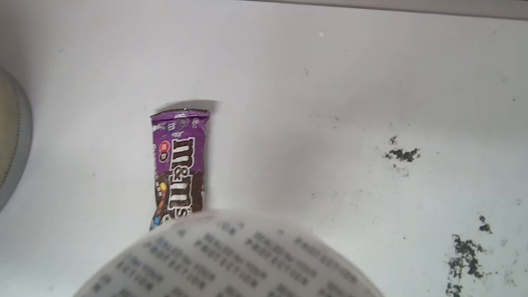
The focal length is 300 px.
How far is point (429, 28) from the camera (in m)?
0.294
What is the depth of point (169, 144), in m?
0.286
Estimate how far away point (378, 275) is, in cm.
24.8
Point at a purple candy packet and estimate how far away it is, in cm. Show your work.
Location: (179, 126)
Opposite edges: (154, 168), (204, 168)
Span in the image = 204 - 154 = 50 px
Physical span ≈ 4.7 cm
Distance = focal length · physical span / span in the image = 300 · 4.7 / 50 = 28.2 cm
